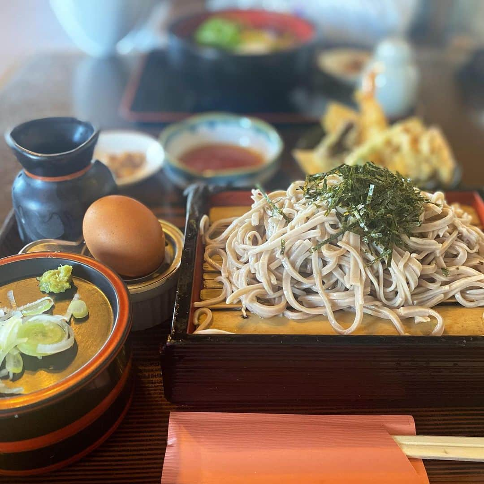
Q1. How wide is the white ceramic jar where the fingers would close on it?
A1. 54 mm.

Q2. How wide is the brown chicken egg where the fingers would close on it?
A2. 45 mm.

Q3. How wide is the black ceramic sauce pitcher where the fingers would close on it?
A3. 81 mm.

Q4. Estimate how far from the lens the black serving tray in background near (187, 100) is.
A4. 720 mm.

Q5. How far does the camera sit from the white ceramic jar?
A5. 685 mm.

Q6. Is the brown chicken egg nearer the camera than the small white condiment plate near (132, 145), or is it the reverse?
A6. The brown chicken egg.

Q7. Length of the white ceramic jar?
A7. 79 mm.

